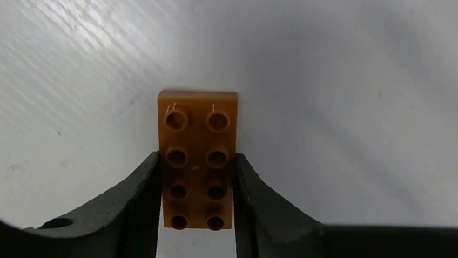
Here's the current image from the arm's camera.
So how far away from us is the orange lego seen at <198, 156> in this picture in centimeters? 14.0
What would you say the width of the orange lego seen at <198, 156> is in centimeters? 2.8
